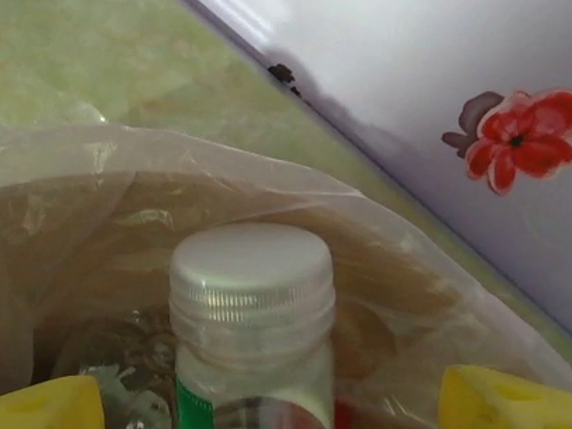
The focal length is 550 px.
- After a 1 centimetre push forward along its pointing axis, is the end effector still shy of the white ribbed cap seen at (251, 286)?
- yes
